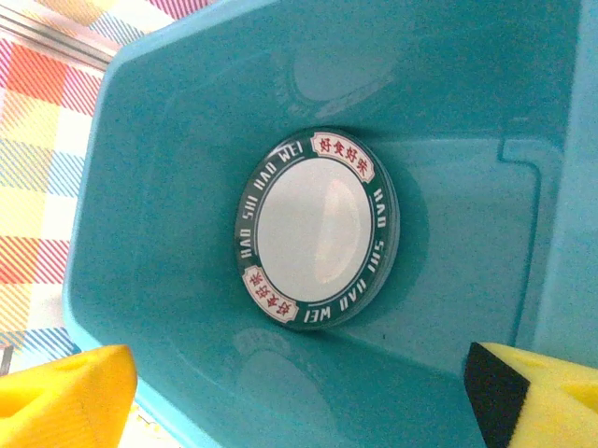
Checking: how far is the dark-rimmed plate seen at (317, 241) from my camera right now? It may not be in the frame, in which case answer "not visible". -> 13.3 in
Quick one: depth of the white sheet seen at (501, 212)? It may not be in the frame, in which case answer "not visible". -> not visible
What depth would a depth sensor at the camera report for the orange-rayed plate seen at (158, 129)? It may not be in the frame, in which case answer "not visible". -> not visible
